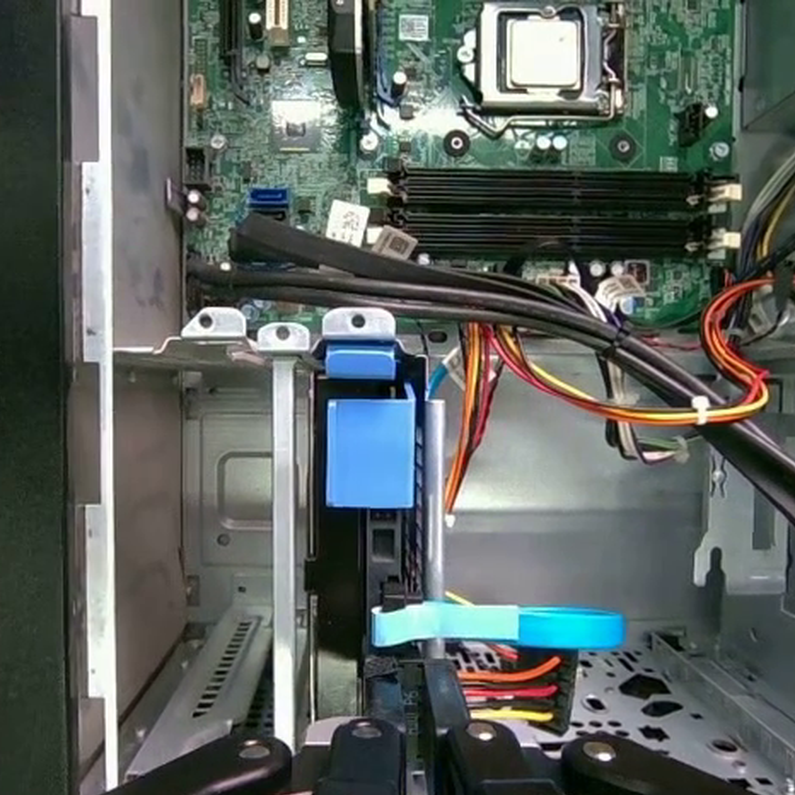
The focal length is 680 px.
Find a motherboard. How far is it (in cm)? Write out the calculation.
Position in the image: (475, 135)
Edge pixels: (185, 162), (731, 162)
Size in the image = 731 − 185 = 546 px
Physical size ≈ 24.2 cm
Distance = focal length × physical size / size in the image = 680 × 24.2 / 546 = 30.1 cm
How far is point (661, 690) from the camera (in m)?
0.270
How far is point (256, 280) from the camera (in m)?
0.241
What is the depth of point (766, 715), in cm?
24.0
